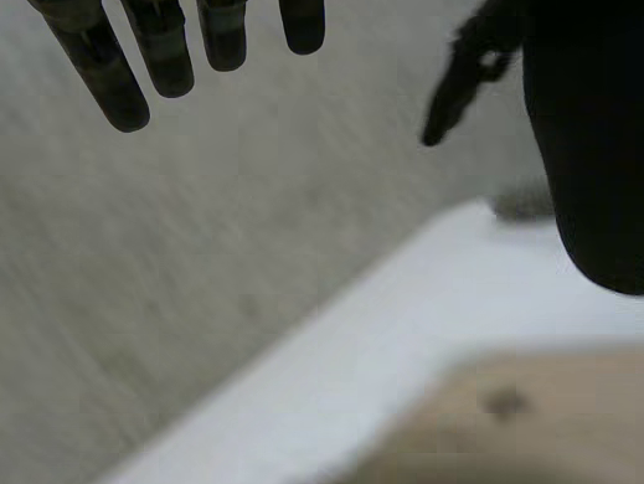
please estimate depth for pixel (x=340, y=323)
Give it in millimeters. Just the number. 685
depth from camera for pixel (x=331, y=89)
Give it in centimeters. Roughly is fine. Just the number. 82
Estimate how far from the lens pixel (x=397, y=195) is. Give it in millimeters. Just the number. 864
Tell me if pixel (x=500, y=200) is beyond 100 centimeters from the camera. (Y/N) N
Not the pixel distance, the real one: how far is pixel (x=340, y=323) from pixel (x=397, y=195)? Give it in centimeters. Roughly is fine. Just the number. 29
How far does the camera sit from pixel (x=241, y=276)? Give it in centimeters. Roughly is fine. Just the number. 69
